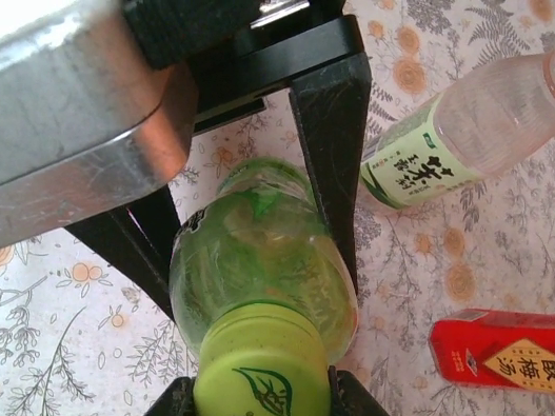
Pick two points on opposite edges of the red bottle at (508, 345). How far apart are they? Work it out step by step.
True size ≈ 5.6 cm
Edge pixels: (506, 386), (511, 313)
Apparent size = √((511 - 506)² + (386 - 313)²) = 73 px
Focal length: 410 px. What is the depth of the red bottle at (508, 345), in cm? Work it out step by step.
Depth = focal length · true size / apparent size = 410 · 5.6 / 73 = 31.5 cm
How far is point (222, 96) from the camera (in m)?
0.106
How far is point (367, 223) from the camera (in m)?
0.371
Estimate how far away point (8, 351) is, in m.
0.263
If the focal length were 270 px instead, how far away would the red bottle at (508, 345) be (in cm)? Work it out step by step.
Depth = focal length · true size / apparent size = 270 · 5.6 / 73 = 20.7 cm
